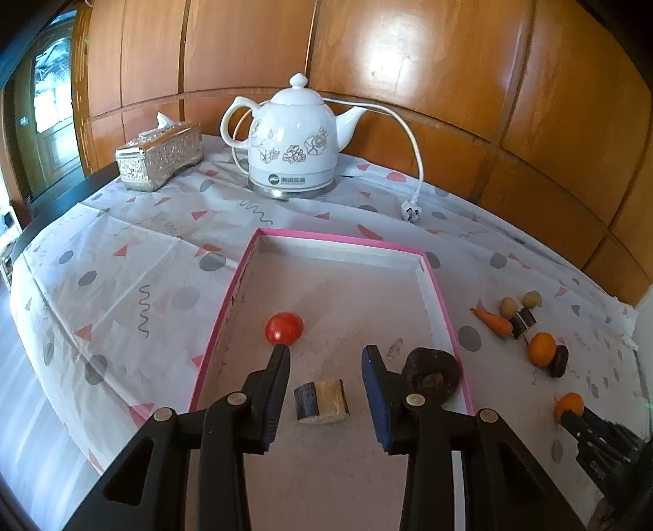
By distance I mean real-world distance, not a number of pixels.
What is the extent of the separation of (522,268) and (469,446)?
374 mm

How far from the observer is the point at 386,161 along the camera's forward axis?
1.442 feet

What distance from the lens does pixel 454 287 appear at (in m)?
0.271

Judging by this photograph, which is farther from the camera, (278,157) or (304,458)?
(278,157)

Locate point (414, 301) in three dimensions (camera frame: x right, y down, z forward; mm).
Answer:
(92, 18, 243)

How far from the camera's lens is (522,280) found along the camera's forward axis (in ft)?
1.014

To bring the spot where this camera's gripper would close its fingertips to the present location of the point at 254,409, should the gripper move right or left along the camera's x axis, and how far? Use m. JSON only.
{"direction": "left", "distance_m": 0.023}

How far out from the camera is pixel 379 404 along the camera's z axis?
0.079 meters

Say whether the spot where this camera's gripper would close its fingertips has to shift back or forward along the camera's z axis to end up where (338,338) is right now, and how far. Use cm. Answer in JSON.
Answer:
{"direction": "forward", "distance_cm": 7.4}

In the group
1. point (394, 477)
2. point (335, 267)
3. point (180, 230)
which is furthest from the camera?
point (180, 230)

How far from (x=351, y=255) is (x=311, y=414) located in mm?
176

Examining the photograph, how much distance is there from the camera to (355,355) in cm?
19.4

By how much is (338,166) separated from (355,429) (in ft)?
1.427

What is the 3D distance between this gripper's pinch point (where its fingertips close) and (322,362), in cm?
6.2

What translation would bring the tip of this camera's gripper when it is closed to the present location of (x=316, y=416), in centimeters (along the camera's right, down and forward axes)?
(-0.4, 4.3, 0.2)

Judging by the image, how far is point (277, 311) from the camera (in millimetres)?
214

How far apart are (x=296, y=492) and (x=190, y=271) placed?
0.226 m

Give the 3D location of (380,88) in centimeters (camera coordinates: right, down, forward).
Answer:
(10.3, -35.5, 34.5)

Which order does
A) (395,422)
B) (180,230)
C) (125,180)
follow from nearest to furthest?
1. (395,422)
2. (180,230)
3. (125,180)

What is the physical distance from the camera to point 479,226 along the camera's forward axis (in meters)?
0.395

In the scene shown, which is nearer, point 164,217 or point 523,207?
point 164,217

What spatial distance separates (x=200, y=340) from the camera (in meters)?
0.188

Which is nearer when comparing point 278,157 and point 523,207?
point 278,157

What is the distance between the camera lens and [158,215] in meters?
0.311

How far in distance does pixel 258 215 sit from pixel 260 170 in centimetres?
9.2

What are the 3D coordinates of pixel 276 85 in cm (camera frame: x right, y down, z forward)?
(-10.1, -41.7, 39.7)

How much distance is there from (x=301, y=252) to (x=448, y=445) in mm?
234
